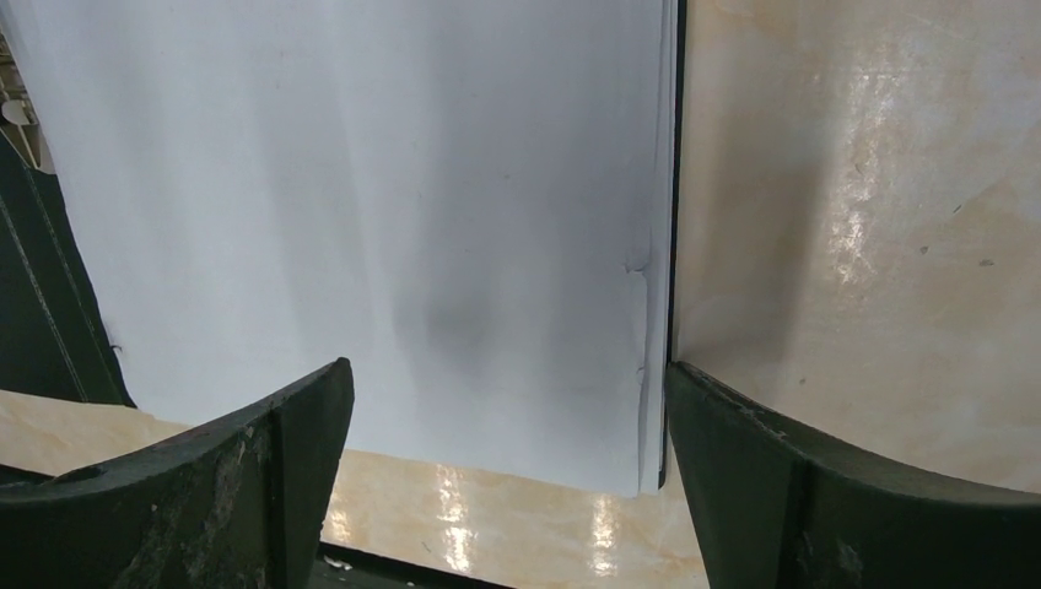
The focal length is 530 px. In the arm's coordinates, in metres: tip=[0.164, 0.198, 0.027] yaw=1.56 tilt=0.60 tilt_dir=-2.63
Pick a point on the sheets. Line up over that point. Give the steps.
Sheets: at (368, 184)
Going straight down, the gripper lands at: (523, 349)
Gap right in the picture ≈ -0.048 m
Gap up in the picture ≈ 0.047 m
Picture right, in the arm's axes = (cos(yaw), sin(yaw)) = (cos(1.56), sin(1.56)) = (0.011, 1.000)
Picture up, in the arm's axes = (-sin(yaw), cos(yaw)) = (-1.000, 0.011)
Move = gap right × picture right + gap up × picture up = -0.048 × (0.011, 1.000) + 0.047 × (-1.000, 0.011) = (-0.048, -0.047) m
Target = tip + move = (0.164, 0.198) + (-0.048, -0.047) = (0.116, 0.151) m
Distance to move = √((-0.048)² + (-0.047)²) = 0.067 m
Already lined up (within 0.02 m)? 0.067 ≥ 0.02, so no
